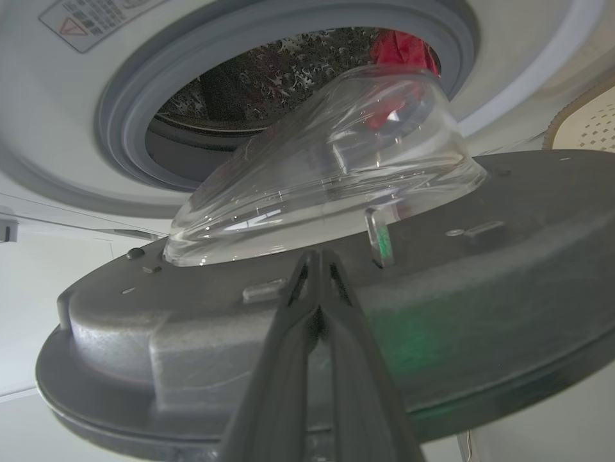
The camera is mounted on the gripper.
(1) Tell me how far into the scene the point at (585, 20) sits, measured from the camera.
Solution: Around 214 mm.
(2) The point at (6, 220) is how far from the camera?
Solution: Around 281 mm.
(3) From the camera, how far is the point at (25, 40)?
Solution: Around 129 mm.
